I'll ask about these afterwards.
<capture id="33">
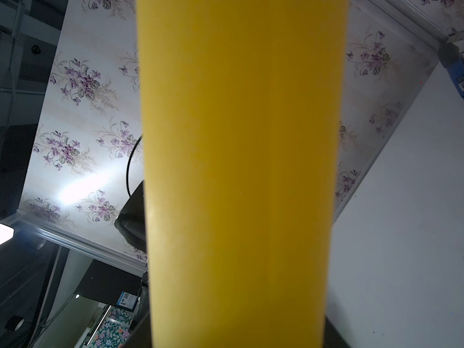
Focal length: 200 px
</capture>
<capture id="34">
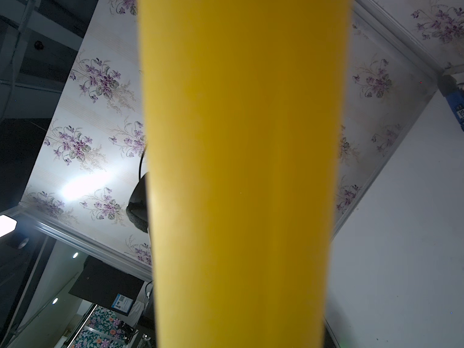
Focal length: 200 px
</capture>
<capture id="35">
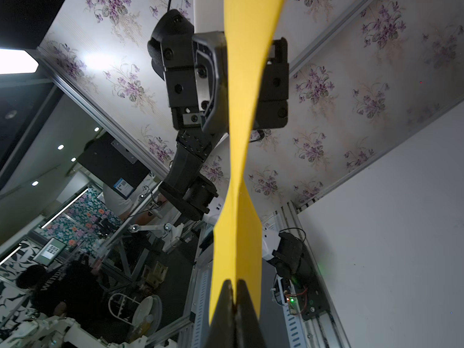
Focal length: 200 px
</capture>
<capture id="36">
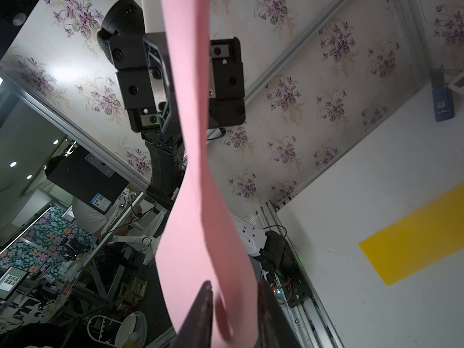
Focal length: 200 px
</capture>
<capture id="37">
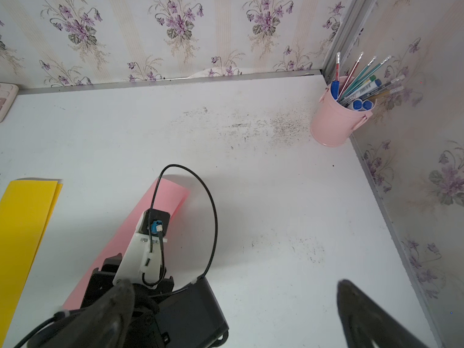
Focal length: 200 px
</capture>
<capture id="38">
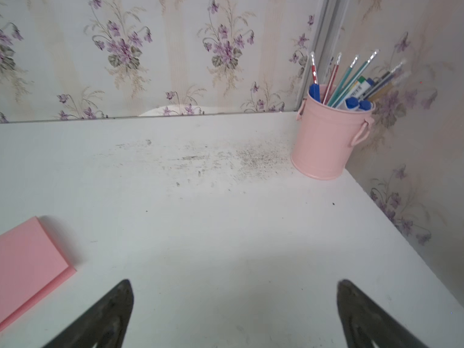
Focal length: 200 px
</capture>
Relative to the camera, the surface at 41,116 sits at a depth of 48.5 centimeters.
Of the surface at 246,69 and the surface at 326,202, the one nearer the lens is the surface at 326,202.
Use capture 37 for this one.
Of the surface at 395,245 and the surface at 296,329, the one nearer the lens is the surface at 296,329.
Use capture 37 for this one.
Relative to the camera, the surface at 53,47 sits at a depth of 52.0 centimeters.
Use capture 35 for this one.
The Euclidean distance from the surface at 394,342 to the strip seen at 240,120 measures 51.0 centimeters.
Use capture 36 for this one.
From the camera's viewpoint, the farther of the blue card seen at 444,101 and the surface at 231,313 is the blue card seen at 444,101.
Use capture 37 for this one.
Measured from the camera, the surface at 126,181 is 44.7 centimeters away.
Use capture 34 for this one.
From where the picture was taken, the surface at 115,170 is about 67.1 centimeters away.
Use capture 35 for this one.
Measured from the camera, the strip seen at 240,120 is 7.4 centimeters away.
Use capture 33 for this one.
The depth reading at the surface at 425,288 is 36.0 centimeters.
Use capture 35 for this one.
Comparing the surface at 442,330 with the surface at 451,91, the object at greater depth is the surface at 451,91.
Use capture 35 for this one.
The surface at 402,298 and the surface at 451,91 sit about 65.9 centimeters from each other.
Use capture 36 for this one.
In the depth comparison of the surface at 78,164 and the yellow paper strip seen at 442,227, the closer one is the yellow paper strip seen at 442,227.
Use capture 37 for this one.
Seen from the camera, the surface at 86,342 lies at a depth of 6.8 centimeters.
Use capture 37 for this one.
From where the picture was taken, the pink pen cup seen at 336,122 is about 44.7 centimeters away.
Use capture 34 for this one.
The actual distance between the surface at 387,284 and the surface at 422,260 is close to 8.5 centimeters.
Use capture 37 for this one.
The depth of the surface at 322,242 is 40.6 centimeters.
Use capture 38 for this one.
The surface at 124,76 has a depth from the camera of 47.8 centimeters.
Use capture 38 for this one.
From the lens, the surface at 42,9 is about 38.4 centimeters away.
